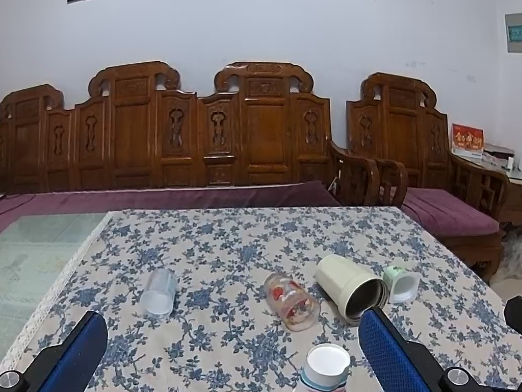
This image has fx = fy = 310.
If someone denied that the cream steel-lined tumbler is nearer the camera than the striped paper cup at (320, 382), would they be wrong or right?
=> right
Which way, leftward or rightward in the camera's view, must the frosted plastic cup at (158, 292) be slid to knock into the cream steel-lined tumbler?
=> rightward
Does hugging the left side of the frame give less or more clearance from the cream steel-lined tumbler than hugging the right side?
=> more
If motion from the striped paper cup at (320, 382)'s position to the frosted plastic cup at (158, 292)'s position continued one more equal step, would it end up to the right or left of the frosted plastic cup at (158, 292)?
=> left
In top-left-origin pixel coordinates, is the y of the striped paper cup at (320, 382) minus the y of the small white-green cup at (400, 283) positive or negative?
=> positive
If you packed items into a bag while scanning the picture left to right, would the striped paper cup at (320, 382) go in after the small white-green cup at (400, 283)?
=> no
